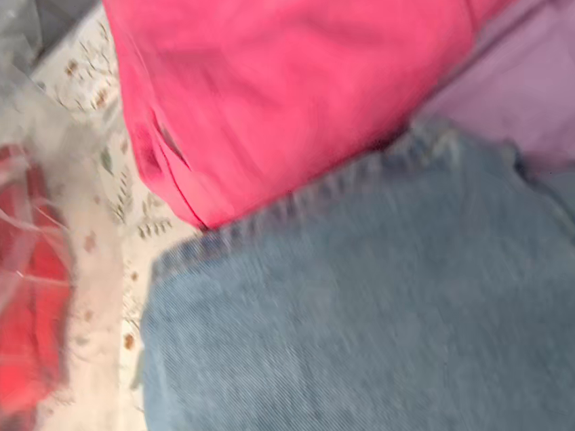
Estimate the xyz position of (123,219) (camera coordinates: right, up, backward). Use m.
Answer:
(-0.142, -0.004, -0.384)

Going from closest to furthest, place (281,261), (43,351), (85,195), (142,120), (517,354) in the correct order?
(517,354)
(281,261)
(142,120)
(43,351)
(85,195)

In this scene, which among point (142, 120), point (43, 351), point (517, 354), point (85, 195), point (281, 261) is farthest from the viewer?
point (85, 195)

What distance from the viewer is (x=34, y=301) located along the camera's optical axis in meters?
0.359

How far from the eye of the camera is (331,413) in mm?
174

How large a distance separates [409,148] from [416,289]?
0.197 feet

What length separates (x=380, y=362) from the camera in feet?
0.562

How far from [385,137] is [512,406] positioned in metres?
0.121

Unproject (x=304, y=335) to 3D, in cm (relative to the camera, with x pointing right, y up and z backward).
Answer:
(0.7, -4.7, -18.8)

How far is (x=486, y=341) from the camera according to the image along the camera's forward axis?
0.511 feet

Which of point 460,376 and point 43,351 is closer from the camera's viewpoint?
point 460,376

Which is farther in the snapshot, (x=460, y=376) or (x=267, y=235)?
(x=267, y=235)

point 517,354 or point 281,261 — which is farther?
point 281,261

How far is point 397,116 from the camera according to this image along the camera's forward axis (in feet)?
0.714

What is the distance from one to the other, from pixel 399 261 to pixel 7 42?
522 mm

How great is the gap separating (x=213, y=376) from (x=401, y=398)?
83 millimetres

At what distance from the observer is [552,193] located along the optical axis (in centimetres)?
16.4

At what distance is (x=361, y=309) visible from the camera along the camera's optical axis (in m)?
0.180

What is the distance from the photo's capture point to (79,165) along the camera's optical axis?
441mm

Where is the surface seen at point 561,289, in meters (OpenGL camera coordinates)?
(0.085, -0.022, -0.150)

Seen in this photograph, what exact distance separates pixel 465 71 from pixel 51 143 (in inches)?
16.66

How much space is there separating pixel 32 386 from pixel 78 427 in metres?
0.049

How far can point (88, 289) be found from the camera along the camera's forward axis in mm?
381
